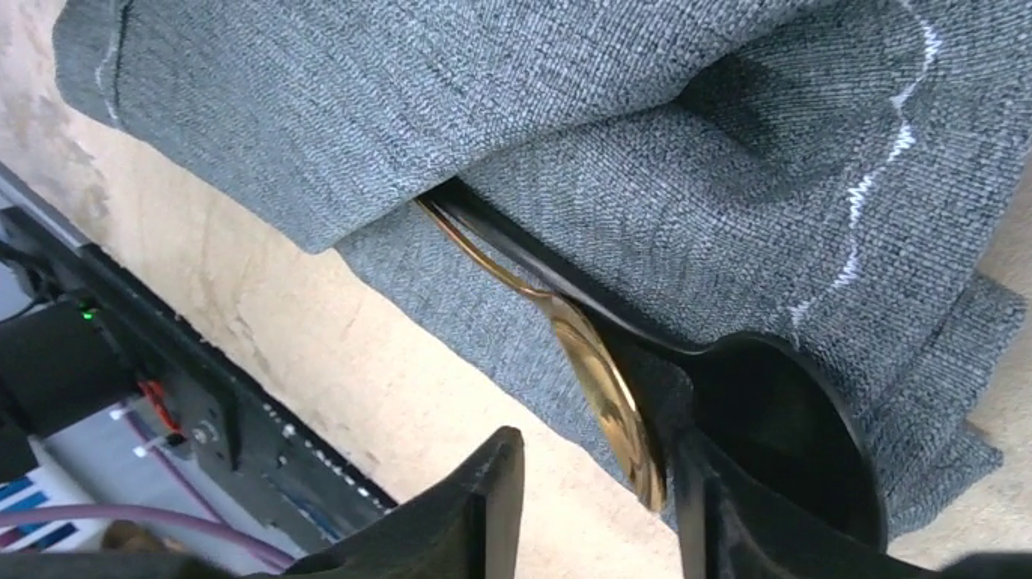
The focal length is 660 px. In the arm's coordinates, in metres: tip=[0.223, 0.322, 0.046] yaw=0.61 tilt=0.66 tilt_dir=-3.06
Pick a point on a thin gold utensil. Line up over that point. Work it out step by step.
Thin gold utensil: pixel (604, 384)
Where the gripper would land: (608, 428)
Error right in the image ~ -0.001 m
Error up in the image ~ 0.012 m
Image right, in the arm's axes = (cos(yaw), sin(yaw)) = (cos(0.61), sin(0.61)) = (0.820, 0.573)
Image up, in the arm's axes = (-sin(yaw), cos(yaw)) = (-0.573, 0.820)
Move = error right * image right + error up * image up = -0.001 * (0.820, 0.573) + 0.012 * (-0.573, 0.820) = (-0.008, 0.009) m
Target = tip + move = (0.223, 0.322) + (-0.008, 0.009) = (0.215, 0.331) m
Length of the move = sqrt((-0.008)**2 + 0.009**2) = 0.012 m
Already lined up (within 0.02 m)? 0.012 < 0.02, so yes
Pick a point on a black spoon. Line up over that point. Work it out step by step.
Black spoon: pixel (772, 414)
Where the gripper would land: (608, 428)
Error right in the image ~ 0.038 m
Error up in the image ~ 0.021 m
Image right, in the arm's axes = (cos(yaw), sin(yaw)) = (cos(0.61), sin(0.61)) = (0.820, 0.573)
Image up, in the arm's axes = (-sin(yaw), cos(yaw)) = (-0.573, 0.820)
Move = error right * image right + error up * image up = 0.038 * (0.820, 0.573) + 0.021 * (-0.573, 0.820) = (0.019, 0.039) m
Target = tip + move = (0.223, 0.322) + (0.019, 0.039) = (0.242, 0.361) m
Length of the move = sqrt(0.019**2 + 0.039**2) = 0.043 m
Already lined up (within 0.02 m)? 0.043 >= 0.02, so no
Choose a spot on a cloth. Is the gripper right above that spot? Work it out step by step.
Cloth: pixel (754, 151)
Where the gripper would land: (608, 428)
Error right in the image ~ 0.024 m
Error up in the image ~ 0.065 m
Image right, in the arm's axes = (cos(yaw), sin(yaw)) = (cos(0.61), sin(0.61)) = (0.820, 0.573)
Image up, in the arm's axes = (-sin(yaw), cos(yaw)) = (-0.573, 0.820)
Move = error right * image right + error up * image up = 0.024 * (0.820, 0.573) + 0.065 * (-0.573, 0.820) = (-0.018, 0.067) m
Target = tip + move = (0.223, 0.322) + (-0.018, 0.067) = (0.205, 0.389) m
Length of the move = sqrt((-0.018)**2 + 0.067**2) = 0.069 m
Lined up (within 0.02 m)? 0.069 >= 0.02, so no
